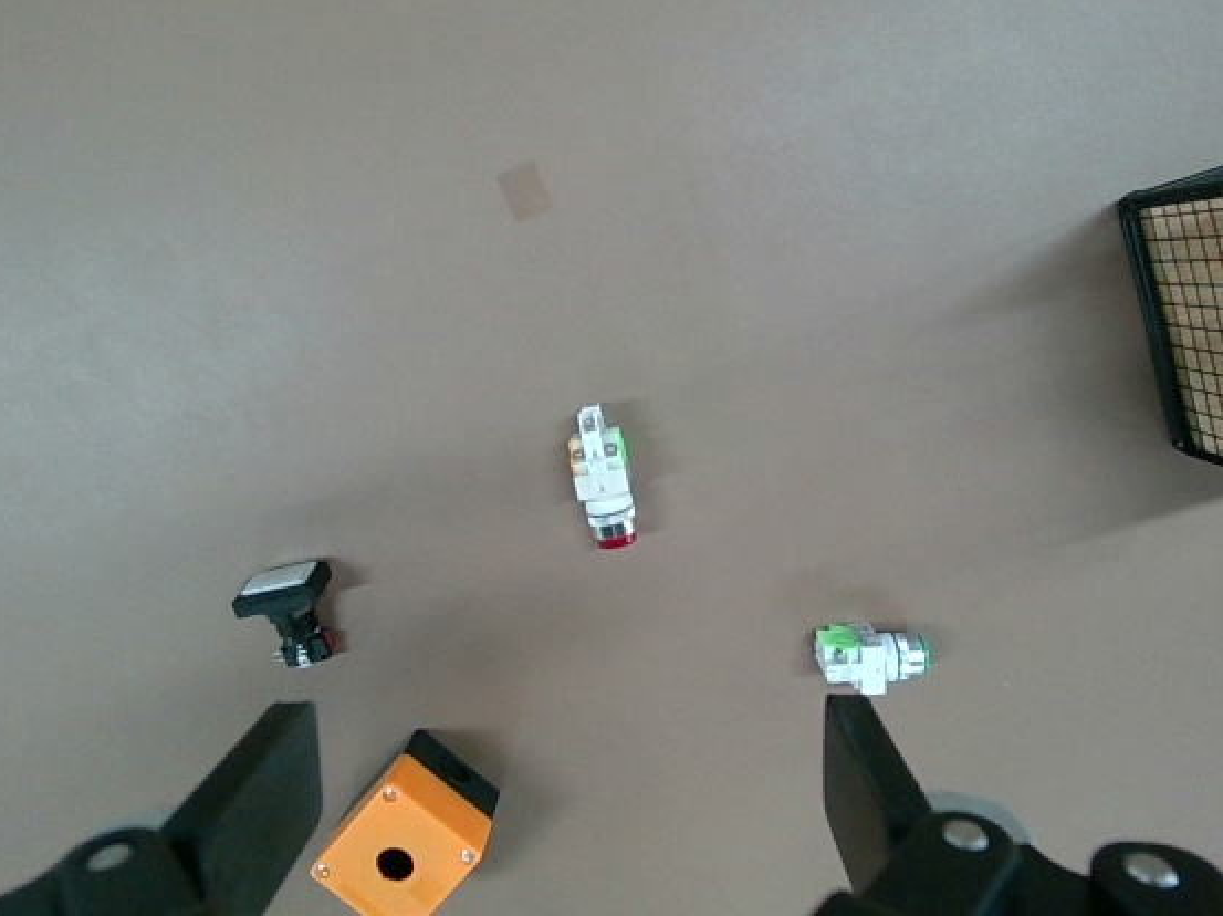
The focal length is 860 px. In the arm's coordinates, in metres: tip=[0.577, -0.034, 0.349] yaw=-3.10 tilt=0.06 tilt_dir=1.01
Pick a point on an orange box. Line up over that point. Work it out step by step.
Orange box: at (405, 841)
Where the gripper would land: (635, 413)
Error right in the image ≈ -0.136 m
Error up in the image ≈ -0.239 m
Image right, in the arm's axes = (cos(yaw), sin(yaw)) = (cos(-3.10), sin(-3.10)) = (-0.999, -0.042)
Image up, in the arm's axes = (-sin(yaw), cos(yaw)) = (0.042, -0.999)
Move = error right × image right + error up × image up = -0.136 × (-0.999, -0.042) + (-0.239) × (0.042, -0.999) = (0.126, 0.244) m
New position = tip + move = (0.577, -0.034) + (0.126, 0.244) = (0.703, 0.210) m
Distance to move = √(0.126² + 0.244²) = 0.275 m
Already lined up (within 0.02 m)? 0.275 ≥ 0.02, so no
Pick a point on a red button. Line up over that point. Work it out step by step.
Red button: at (604, 483)
Where the gripper would land: (635, 413)
Error right in the image ≈ -0.017 m
Error up in the image ≈ -0.033 m
Image right, in the arm's axes = (cos(yaw), sin(yaw)) = (cos(-3.10), sin(-3.10)) = (-0.999, -0.042)
Image up, in the arm's axes = (-sin(yaw), cos(yaw)) = (0.042, -0.999)
Move = error right × image right + error up × image up = -0.017 × (-0.999, -0.042) + (-0.033) × (0.042, -0.999) = (0.016, 0.034) m
New position = tip + move = (0.577, -0.034) + (0.016, 0.034) = (0.593, 0.000) m
Distance to move = √(0.016² + 0.034²) = 0.038 m
Already lined up (within 0.02 m)? 0.038 ≥ 0.02, so no
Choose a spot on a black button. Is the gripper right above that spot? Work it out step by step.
Black button: at (288, 605)
Where the gripper would land: (635, 413)
Error right in the image ≈ -0.209 m
Error up in the image ≈ -0.106 m
Image right, in the arm's axes = (cos(yaw), sin(yaw)) = (cos(-3.10), sin(-3.10)) = (-0.999, -0.042)
Image up, in the arm's axes = (-sin(yaw), cos(yaw)) = (0.042, -0.999)
Move = error right × image right + error up × image up = -0.209 × (-0.999, -0.042) + (-0.106) × (0.042, -0.999) = (0.204, 0.115) m
New position = tip + move = (0.577, -0.034) + (0.204, 0.115) = (0.781, 0.081) m
Distance to move = √(0.204² + 0.115²) = 0.234 m
Lined up (within 0.02 m)? 0.234 ≥ 0.02, so no
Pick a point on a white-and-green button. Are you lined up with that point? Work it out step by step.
White-and-green button: at (874, 651)
Where the gripper would land: (635, 413)
Error right in the image ≈ 0.138 m
Error up in the image ≈ -0.139 m
Image right, in the arm's axes = (cos(yaw), sin(yaw)) = (cos(-3.10), sin(-3.10)) = (-0.999, -0.042)
Image up, in the arm's axes = (-sin(yaw), cos(yaw)) = (0.042, -0.999)
Move = error right × image right + error up × image up = 0.138 × (-0.999, -0.042) + (-0.139) × (0.042, -0.999) = (-0.144, 0.133) m
New position = tip + move = (0.577, -0.034) + (-0.144, 0.133) = (0.433, 0.099) m
Distance to move = √((-0.144)² + 0.133²) = 0.196 m
Lined up (within 0.02 m)? 0.196 ≥ 0.02, so no
